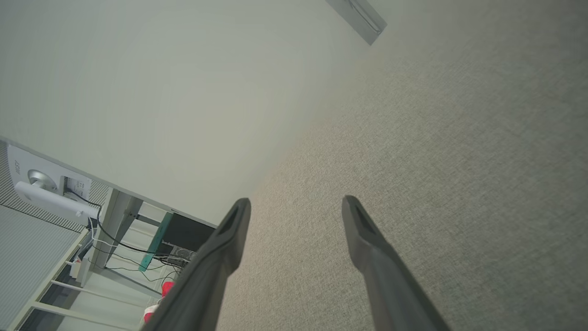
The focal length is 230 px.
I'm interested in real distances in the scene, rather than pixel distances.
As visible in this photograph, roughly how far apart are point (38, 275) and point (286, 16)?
2727mm

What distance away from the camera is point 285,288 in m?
0.25

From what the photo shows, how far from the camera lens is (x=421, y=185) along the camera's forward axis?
175mm

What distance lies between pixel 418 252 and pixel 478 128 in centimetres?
9.8

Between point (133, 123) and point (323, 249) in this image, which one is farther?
point (133, 123)

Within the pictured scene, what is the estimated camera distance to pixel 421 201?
16.9 centimetres

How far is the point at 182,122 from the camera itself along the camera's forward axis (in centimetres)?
73.6

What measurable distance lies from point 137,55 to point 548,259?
2.791ft

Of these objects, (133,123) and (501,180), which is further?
(133,123)

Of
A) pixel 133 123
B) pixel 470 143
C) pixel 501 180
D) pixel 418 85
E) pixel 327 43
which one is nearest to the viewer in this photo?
pixel 501 180

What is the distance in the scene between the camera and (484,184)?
5.57 inches

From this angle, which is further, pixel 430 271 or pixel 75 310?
pixel 75 310

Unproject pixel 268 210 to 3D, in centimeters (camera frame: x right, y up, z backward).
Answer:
(-4.1, -4.3, -37.8)

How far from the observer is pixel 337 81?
676 millimetres

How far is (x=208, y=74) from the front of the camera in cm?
65.2

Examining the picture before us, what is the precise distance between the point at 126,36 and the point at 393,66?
692mm

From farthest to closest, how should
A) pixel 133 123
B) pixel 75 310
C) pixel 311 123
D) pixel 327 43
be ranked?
pixel 75 310, pixel 133 123, pixel 327 43, pixel 311 123

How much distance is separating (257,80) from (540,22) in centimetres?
62.1

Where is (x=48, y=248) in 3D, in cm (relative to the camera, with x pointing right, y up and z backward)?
(-222.5, -58.3, -197.3)

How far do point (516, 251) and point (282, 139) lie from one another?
0.71 meters

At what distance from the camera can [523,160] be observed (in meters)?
0.13

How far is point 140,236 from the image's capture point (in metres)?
2.43

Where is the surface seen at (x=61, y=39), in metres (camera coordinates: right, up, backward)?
(-0.626, 0.393, -0.577)
